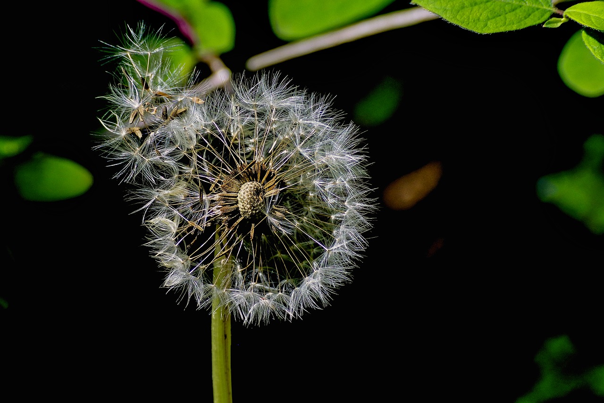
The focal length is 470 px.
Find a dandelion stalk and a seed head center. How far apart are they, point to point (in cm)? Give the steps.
Dandelion stalk: pixel (221, 344), depth: about 9.2 cm
Seed head center: pixel (250, 198), depth: about 8.3 cm
Gap across the image: about 2.9 cm
Depth gap = 9.2 - 8.3 = 0.9 cm
Distance = sqrt(gap across the image^2 + depth gap^2) = sqrt(2.9^2 + 0.9^2) = 3.0 cm
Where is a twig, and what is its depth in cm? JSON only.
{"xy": [340, 36], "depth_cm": 9.5}
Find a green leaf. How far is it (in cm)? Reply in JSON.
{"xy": [51, 178], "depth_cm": 9.7}
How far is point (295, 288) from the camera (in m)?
0.09
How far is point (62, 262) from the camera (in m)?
0.10
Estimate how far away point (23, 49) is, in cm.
9.6
